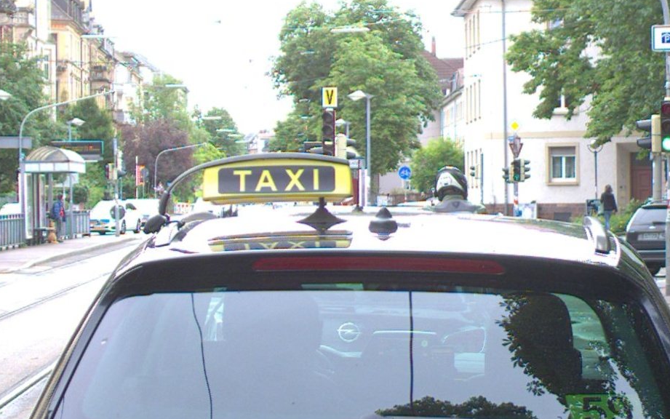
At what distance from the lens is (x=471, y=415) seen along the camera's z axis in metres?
4.74

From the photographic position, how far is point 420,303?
4854 mm

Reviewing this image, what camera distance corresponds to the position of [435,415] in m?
4.79

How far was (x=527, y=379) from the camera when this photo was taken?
4.70 meters

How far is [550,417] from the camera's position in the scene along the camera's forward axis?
479 cm

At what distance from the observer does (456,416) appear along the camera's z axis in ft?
15.8
